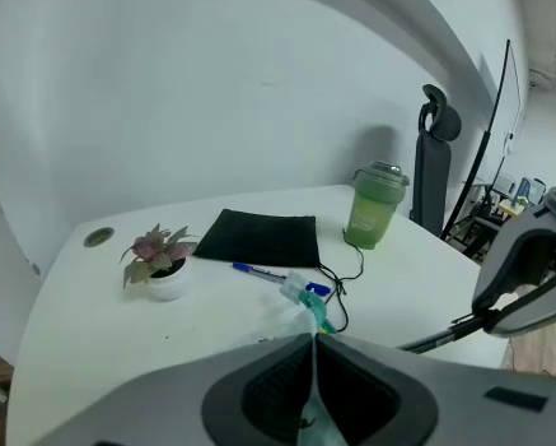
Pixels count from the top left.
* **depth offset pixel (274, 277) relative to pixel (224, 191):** -30.0 cm
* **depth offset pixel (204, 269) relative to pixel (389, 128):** -43.6 cm
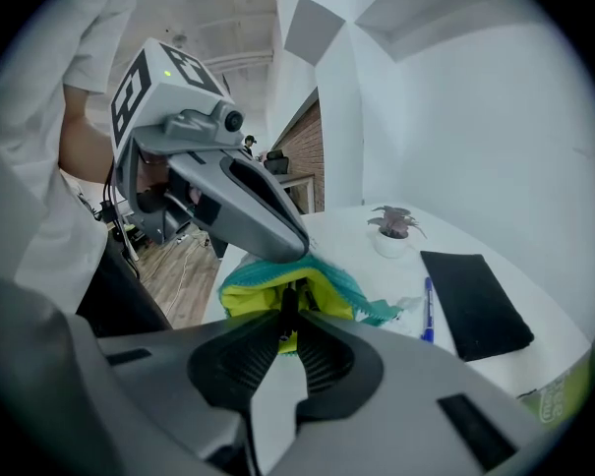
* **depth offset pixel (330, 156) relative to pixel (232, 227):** 64.0 cm
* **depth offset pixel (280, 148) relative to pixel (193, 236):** 114.7 cm
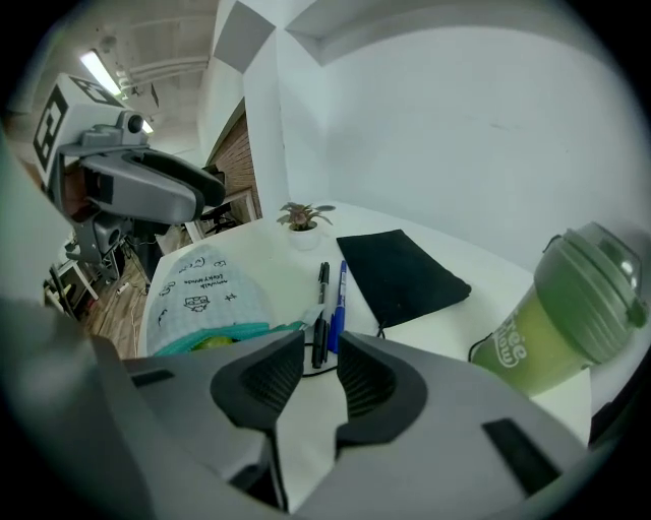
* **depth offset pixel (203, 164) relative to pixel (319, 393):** 296.7 cm
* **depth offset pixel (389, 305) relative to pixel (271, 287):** -4.1 cm
